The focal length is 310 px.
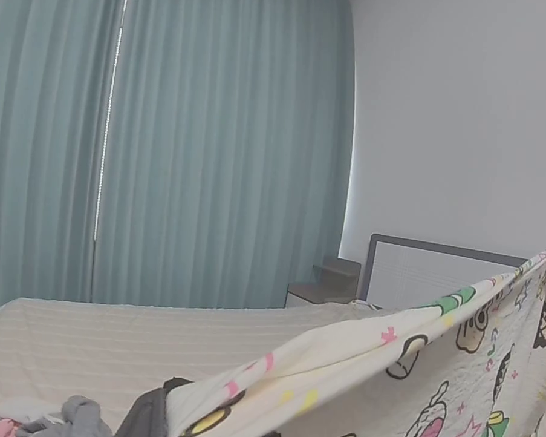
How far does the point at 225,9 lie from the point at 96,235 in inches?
63.04

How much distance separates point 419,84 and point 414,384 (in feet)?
6.950

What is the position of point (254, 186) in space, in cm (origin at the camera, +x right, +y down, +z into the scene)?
(-10.8, -19.5, 195.0)

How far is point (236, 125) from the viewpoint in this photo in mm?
1857

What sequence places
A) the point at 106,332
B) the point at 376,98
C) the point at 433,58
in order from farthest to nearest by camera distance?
the point at 376,98
the point at 433,58
the point at 106,332

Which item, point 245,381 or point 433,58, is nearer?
point 245,381

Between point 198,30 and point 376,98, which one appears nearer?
point 198,30

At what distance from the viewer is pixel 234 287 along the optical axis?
1.920 m

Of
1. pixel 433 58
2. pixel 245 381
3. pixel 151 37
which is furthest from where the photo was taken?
pixel 433 58

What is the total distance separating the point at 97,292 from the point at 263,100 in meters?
1.527

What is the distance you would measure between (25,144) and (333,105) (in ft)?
6.552

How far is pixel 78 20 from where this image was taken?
130.2 cm

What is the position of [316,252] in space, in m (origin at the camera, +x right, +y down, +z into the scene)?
(0.310, 0.237, 2.272)

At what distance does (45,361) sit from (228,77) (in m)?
1.754

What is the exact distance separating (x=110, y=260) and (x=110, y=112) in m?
0.804

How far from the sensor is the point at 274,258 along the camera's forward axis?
2.071 metres

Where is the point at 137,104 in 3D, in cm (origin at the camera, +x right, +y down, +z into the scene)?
(-69.4, -63.0, 152.2)

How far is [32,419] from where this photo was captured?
0.376 metres

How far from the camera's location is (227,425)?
0.216ft

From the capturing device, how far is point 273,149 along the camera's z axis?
6.586 ft

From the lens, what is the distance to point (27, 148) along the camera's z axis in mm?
1223

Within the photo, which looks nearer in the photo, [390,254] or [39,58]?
[39,58]

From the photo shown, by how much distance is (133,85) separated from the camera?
4.919 ft
